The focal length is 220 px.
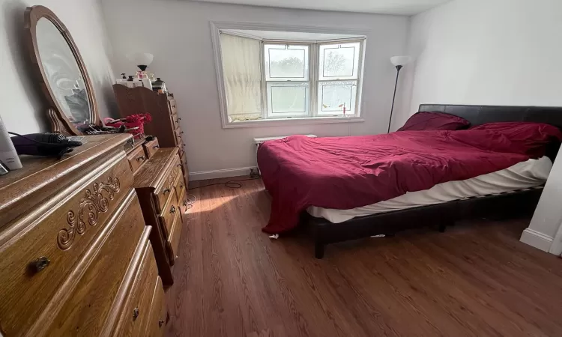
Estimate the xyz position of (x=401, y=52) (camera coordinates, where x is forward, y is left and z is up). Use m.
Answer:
(3.63, -1.97, 1.90)

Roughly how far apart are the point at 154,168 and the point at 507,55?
3600 mm

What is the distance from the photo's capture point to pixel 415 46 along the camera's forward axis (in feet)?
11.4

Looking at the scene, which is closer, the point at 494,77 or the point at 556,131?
the point at 556,131

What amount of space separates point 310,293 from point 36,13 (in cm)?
239

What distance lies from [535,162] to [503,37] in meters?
1.43

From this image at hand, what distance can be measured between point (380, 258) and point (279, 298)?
2.73 ft

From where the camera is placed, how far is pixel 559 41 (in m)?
1.96

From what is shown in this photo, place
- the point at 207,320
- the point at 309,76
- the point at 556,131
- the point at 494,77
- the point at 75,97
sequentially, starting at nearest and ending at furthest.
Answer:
the point at 207,320 → the point at 75,97 → the point at 556,131 → the point at 494,77 → the point at 309,76

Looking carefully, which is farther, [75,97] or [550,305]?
[75,97]

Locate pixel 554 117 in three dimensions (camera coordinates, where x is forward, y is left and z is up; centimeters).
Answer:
(199, -246, 46)

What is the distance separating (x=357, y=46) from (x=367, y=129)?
139 cm

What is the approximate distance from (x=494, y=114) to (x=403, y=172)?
1747 mm

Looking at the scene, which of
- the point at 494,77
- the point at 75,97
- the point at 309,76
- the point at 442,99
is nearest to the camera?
the point at 75,97

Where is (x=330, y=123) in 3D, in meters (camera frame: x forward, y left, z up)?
(3.74, -0.83, 0.76)

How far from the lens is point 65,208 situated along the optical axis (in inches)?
21.3

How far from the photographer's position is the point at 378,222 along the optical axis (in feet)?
5.58

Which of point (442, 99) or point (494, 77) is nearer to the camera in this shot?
point (494, 77)

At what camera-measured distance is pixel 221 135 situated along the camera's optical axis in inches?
129

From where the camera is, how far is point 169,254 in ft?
4.96

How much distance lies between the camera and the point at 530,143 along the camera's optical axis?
1943mm

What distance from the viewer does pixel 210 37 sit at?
9.45ft

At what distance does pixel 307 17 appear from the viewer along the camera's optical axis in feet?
10.3
